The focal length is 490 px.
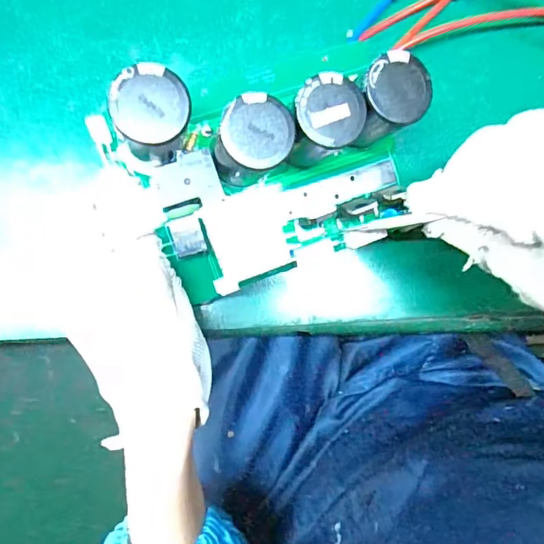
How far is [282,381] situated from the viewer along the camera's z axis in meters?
0.370

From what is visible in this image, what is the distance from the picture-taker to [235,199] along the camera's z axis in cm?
25.5

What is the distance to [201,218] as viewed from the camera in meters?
0.247

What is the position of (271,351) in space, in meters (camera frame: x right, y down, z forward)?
(0.000, 0.058, 0.362)

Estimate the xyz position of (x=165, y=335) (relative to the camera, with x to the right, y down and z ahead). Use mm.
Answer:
(-50, 30, 231)

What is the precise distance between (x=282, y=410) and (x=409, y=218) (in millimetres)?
190

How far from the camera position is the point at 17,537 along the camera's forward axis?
1098 millimetres

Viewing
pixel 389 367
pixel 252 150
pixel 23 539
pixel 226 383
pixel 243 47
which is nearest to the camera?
pixel 252 150

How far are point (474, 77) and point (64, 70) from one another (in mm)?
248

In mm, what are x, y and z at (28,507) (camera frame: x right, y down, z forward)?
(-545, 529, 1107)

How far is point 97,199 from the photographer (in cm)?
24.3

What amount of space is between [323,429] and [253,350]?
3.49 inches

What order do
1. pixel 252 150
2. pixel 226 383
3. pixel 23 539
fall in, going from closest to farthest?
pixel 252 150 < pixel 226 383 < pixel 23 539

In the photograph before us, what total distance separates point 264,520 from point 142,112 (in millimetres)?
299

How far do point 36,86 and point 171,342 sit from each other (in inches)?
6.75

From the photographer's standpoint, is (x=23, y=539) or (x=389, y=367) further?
(x=23, y=539)

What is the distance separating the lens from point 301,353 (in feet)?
1.256

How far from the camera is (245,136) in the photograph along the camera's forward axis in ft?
0.710

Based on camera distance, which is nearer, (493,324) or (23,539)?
(493,324)

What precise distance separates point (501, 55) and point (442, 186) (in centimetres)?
13.4

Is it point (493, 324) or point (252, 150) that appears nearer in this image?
point (252, 150)

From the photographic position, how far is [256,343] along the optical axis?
355 mm

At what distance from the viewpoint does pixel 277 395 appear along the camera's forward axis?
14.50 inches
